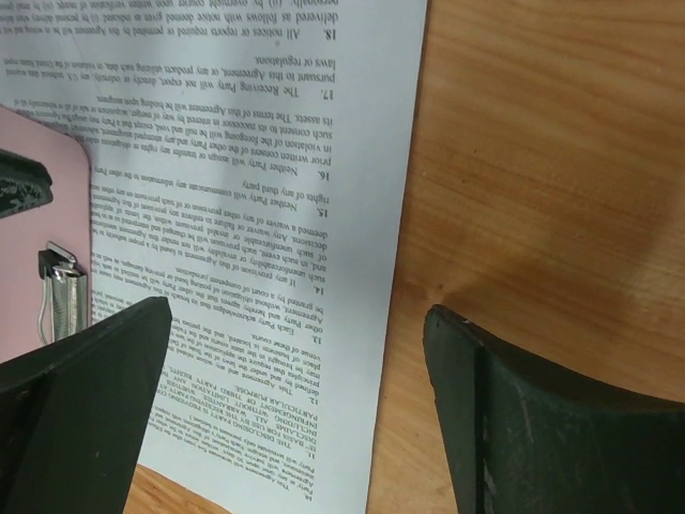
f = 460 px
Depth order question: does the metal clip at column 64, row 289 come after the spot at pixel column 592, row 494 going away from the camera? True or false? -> True
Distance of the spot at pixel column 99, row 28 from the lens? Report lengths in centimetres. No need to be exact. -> About 17 cm
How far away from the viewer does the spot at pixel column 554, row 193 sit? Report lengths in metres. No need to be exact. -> About 0.13 m
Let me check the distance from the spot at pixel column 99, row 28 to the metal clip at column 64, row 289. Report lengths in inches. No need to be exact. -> About 5 in
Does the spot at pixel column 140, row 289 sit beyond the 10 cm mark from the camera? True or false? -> True
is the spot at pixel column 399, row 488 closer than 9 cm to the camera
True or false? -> False
